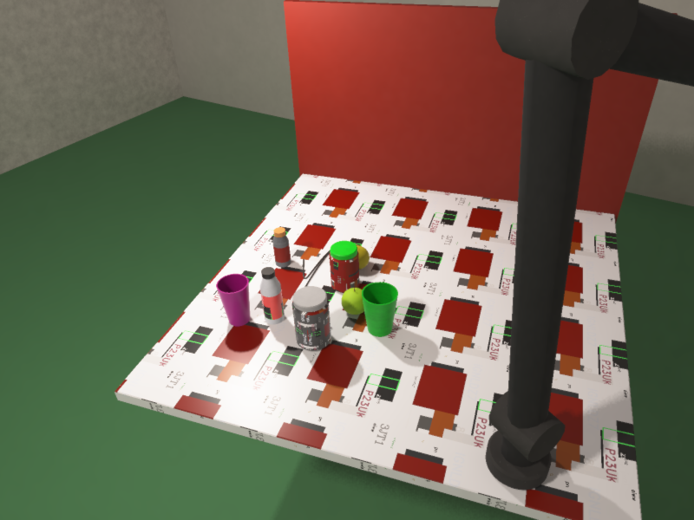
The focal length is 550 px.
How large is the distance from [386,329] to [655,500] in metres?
1.320

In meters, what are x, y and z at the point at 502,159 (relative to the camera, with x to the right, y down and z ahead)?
(0.464, -0.299, 1.641)

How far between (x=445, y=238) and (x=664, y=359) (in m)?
1.449

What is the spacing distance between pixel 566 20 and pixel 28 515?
220.7cm

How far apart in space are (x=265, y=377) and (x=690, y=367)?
6.626ft

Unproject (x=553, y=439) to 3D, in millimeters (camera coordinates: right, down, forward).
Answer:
(331, 289, 884)

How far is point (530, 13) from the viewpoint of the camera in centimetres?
47.7

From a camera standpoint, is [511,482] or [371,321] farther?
[371,321]

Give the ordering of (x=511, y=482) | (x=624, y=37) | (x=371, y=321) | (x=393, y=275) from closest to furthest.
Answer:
(x=624, y=37), (x=511, y=482), (x=371, y=321), (x=393, y=275)

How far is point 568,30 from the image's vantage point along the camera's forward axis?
0.450 metres

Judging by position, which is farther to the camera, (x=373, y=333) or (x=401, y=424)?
(x=373, y=333)

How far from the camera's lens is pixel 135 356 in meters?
2.494

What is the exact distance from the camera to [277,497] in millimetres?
1918

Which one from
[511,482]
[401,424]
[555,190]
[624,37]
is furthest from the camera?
[401,424]

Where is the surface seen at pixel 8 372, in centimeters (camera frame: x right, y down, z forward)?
(-150.3, 49.9, 244.3)

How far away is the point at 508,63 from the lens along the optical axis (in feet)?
4.862

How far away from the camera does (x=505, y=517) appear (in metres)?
1.830

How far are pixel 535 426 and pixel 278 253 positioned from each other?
2.625ft

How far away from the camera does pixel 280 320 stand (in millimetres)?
1287

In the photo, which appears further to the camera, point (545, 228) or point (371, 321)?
point (371, 321)

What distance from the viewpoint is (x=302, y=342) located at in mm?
1201

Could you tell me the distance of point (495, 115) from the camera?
1.573m

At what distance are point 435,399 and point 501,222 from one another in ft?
2.311
